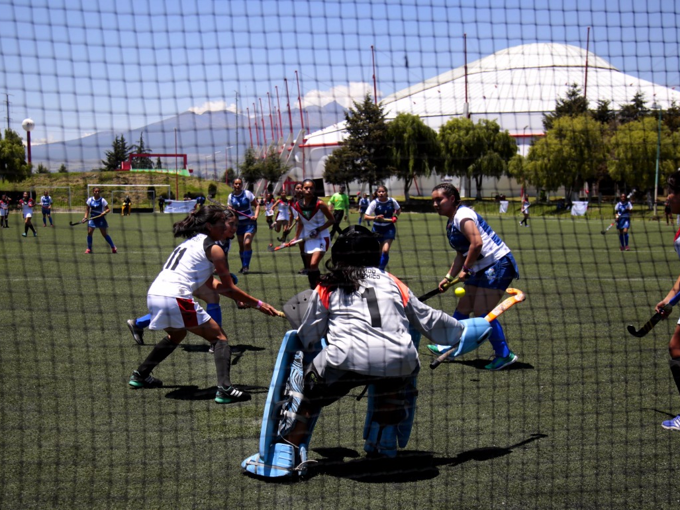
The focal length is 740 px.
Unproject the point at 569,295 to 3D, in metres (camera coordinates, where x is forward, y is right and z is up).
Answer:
(11.20, 3.51, -0.61)

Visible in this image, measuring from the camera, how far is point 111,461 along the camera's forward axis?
4504 mm

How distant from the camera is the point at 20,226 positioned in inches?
1257

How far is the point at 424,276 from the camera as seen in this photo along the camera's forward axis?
548 inches

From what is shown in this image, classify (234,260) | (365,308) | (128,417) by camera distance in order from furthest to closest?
1. (234,260)
2. (128,417)
3. (365,308)

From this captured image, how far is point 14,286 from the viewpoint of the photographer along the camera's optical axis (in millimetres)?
12076

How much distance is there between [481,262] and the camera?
6639 mm

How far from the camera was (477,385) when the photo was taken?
241 inches

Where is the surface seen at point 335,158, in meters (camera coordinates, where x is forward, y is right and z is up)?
(9.62, -0.06, 1.25)

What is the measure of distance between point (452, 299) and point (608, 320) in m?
2.45

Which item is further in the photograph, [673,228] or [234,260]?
[673,228]

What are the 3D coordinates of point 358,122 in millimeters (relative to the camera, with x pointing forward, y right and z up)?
(8639, 218, 1542)

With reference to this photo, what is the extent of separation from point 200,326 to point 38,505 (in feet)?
6.78

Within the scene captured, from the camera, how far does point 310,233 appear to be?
1179 cm

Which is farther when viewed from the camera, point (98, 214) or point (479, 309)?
point (98, 214)

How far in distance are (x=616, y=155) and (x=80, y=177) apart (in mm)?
8373

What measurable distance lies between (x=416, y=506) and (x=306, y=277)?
1001 cm

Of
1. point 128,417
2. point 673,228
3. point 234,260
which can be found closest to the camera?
point 128,417

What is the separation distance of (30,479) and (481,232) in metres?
4.14

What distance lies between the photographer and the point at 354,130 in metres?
8.60

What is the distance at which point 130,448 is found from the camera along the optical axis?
4.72 m

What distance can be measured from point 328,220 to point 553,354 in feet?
17.6

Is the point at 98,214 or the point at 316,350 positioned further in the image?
the point at 98,214
